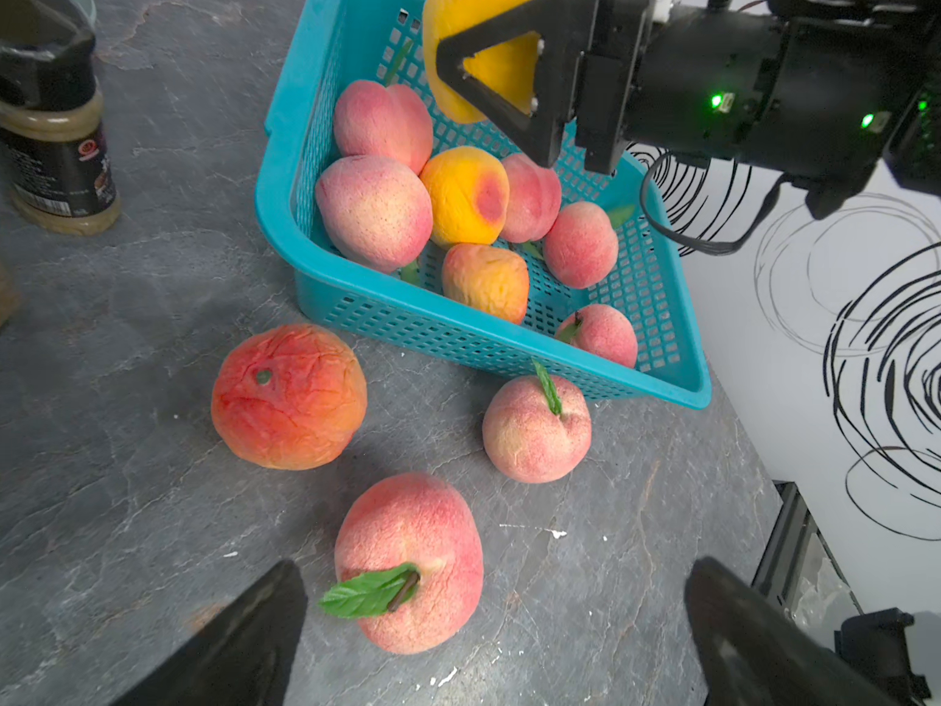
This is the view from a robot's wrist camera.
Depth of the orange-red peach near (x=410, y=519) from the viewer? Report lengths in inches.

Approx. 7.8 in.

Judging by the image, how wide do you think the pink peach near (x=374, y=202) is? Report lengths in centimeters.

Approx. 6.8 cm.

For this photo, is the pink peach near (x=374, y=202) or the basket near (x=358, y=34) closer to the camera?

The pink peach.

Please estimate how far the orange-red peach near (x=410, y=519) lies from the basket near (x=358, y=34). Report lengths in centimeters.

Approx. 32.5 cm.

